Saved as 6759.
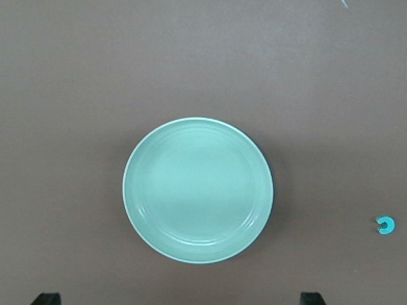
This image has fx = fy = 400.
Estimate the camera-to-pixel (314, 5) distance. 49.7 cm
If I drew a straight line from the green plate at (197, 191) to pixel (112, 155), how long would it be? 12.7 cm
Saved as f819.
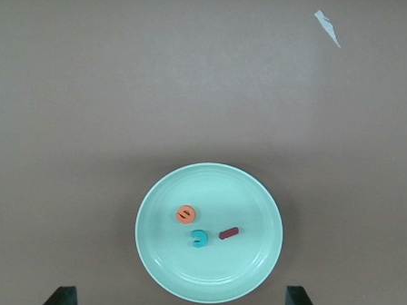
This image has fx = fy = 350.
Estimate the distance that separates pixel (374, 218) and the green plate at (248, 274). 19.1 cm
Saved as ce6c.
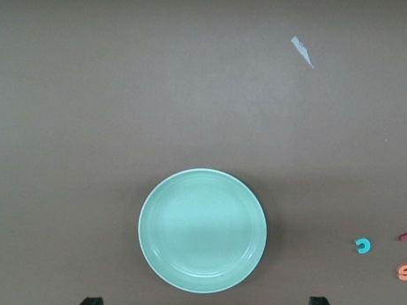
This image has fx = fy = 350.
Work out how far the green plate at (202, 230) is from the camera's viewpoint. 54.7 cm
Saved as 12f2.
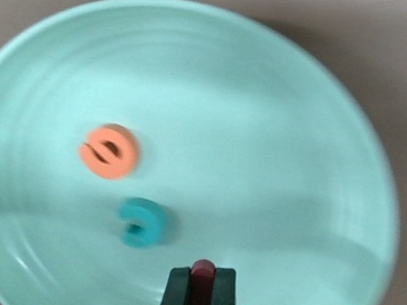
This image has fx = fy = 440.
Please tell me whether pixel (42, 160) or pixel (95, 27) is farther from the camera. Pixel (42, 160)
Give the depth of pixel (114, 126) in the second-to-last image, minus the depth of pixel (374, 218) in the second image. 7.5 cm
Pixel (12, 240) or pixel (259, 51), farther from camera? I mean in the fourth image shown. Pixel (12, 240)
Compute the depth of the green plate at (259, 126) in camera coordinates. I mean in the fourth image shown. 18.7 cm
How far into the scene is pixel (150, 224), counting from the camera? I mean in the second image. 48.3 cm
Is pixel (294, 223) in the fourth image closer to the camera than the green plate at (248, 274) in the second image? Yes
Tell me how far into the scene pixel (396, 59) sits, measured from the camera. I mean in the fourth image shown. 17.1 cm
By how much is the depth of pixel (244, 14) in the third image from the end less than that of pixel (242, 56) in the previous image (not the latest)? 7.1 cm
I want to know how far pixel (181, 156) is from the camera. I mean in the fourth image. 20.0 cm
